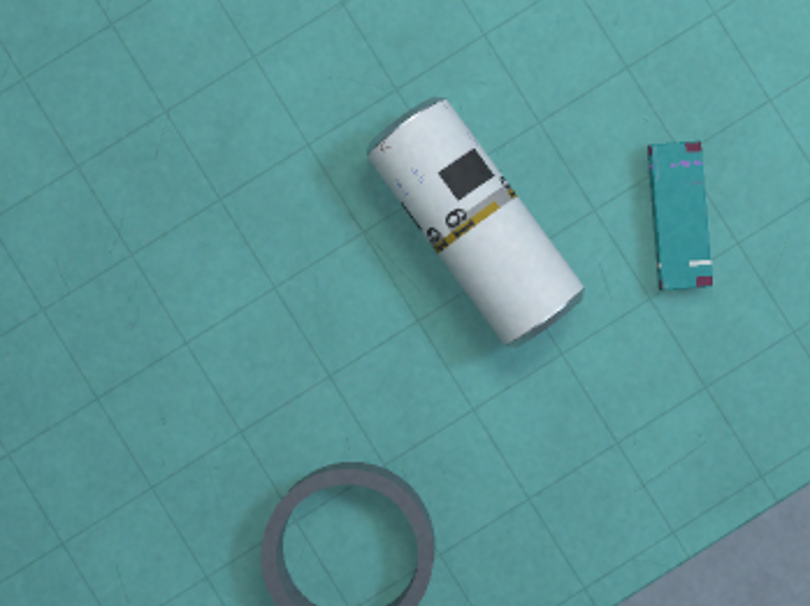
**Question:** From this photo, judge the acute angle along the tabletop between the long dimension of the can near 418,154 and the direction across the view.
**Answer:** 54°.

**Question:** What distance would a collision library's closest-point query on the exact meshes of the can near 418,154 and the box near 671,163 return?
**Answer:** 44 millimetres.

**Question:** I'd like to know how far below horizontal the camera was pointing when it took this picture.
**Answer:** 86°.

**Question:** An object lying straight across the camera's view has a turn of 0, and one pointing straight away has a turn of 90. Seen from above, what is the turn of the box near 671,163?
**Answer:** 86°.

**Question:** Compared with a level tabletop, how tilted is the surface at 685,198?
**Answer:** 0°.

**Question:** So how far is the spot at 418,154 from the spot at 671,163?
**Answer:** 142 millimetres.

